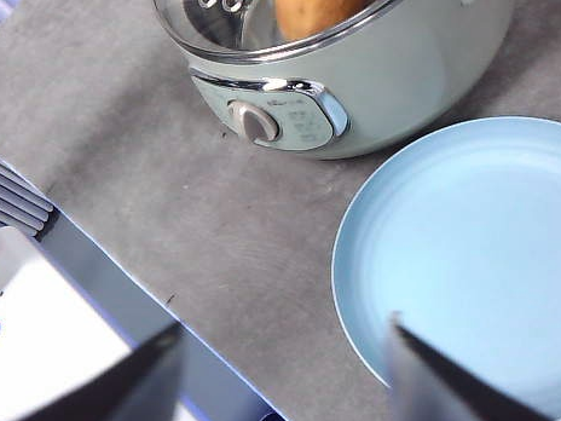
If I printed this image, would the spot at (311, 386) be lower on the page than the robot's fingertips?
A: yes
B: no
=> A
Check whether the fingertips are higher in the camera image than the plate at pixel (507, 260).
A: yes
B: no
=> B
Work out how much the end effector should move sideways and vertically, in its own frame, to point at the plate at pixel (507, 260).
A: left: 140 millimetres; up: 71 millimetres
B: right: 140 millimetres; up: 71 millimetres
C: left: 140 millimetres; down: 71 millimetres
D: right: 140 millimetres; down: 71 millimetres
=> D
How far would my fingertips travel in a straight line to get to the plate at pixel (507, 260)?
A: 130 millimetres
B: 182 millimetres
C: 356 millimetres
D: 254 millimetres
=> D
